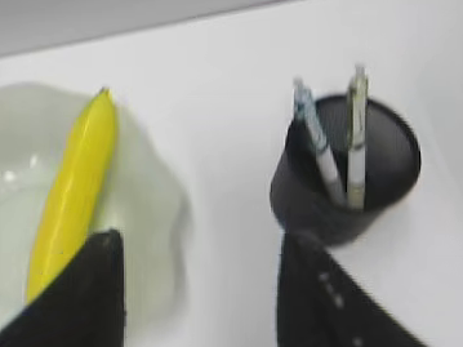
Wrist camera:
To centre the banana, which direction would be productive to pan, right or left? Format: JSON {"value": "left"}
Would tapping the banana from the right move it closer to the middle of the image? Format: JSON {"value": "no"}
